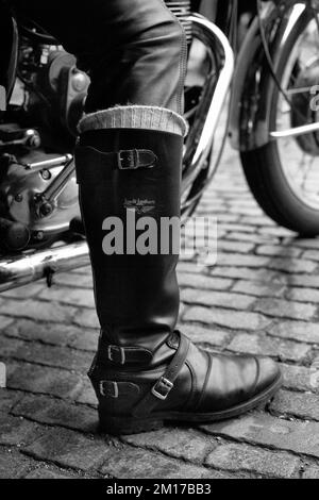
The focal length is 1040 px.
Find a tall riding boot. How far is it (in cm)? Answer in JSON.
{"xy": [149, 282], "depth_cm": 152.7}
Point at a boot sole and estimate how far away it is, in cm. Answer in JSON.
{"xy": [182, 416], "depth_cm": 160.8}
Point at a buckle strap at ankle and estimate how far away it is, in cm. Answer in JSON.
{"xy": [164, 381], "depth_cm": 156.8}
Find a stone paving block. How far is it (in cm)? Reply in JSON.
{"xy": [149, 466], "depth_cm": 151.3}
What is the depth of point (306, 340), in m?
1.866
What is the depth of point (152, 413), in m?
1.591
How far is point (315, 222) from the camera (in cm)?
233.8
